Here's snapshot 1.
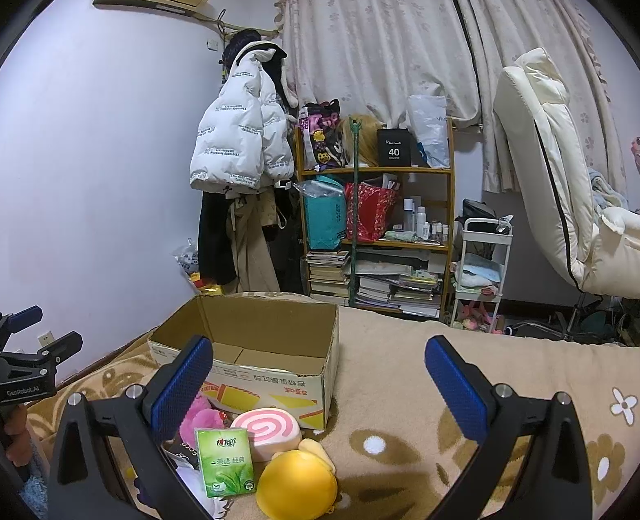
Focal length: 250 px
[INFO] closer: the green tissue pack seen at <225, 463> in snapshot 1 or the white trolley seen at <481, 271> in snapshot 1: the green tissue pack
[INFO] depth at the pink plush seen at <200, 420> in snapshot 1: 0.221 m
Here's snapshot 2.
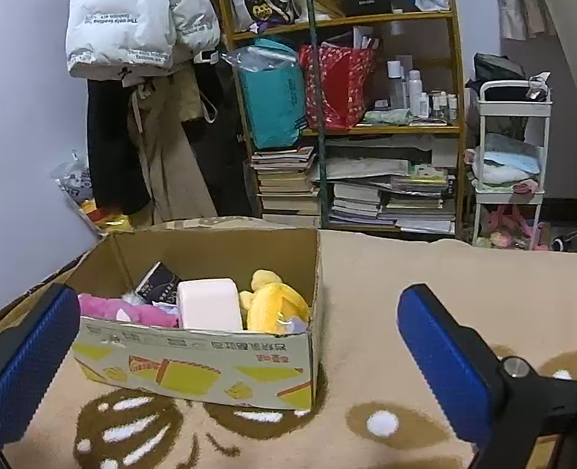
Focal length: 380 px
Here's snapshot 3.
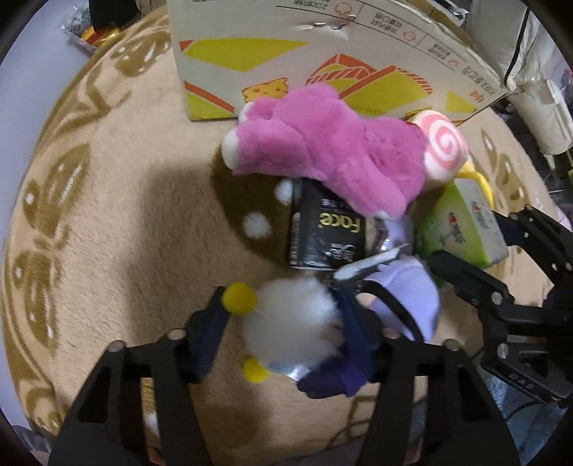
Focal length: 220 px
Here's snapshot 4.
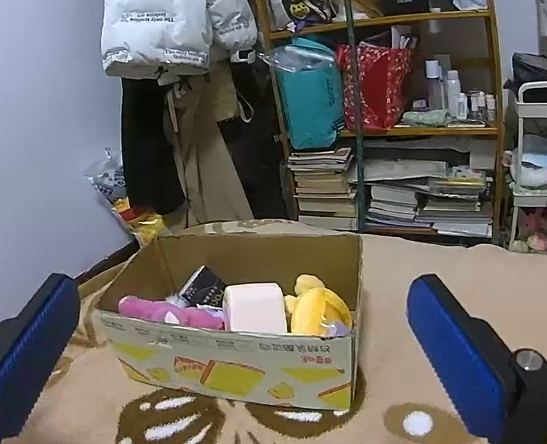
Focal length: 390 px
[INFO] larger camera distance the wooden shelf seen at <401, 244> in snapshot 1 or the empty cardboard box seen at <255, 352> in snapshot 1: the wooden shelf
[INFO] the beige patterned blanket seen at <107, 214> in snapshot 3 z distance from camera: 0.117 m
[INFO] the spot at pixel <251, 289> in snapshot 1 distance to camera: 1.289 m
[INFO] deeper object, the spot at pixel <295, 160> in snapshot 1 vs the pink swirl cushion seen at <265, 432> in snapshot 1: the spot at pixel <295, 160> in snapshot 1
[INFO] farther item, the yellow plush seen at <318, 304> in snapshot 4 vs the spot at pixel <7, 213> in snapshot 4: the spot at pixel <7, 213> in snapshot 4
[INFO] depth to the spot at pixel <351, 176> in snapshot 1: 1.086 m
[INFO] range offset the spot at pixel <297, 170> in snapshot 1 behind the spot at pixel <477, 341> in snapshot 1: 0.702 m
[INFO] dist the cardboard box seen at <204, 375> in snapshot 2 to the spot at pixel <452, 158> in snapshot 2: 1.026 m
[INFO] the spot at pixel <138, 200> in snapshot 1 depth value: 0.977 m
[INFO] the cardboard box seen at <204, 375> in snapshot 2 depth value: 0.306 m
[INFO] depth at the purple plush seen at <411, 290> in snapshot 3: 0.101 m
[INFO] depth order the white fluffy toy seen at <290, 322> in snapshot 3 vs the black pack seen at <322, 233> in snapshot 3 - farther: the black pack
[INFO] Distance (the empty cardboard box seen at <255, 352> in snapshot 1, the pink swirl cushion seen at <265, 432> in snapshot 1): 0.202 m
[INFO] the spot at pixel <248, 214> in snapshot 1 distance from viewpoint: 1.155 m
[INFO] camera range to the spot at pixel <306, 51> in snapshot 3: 0.085 m
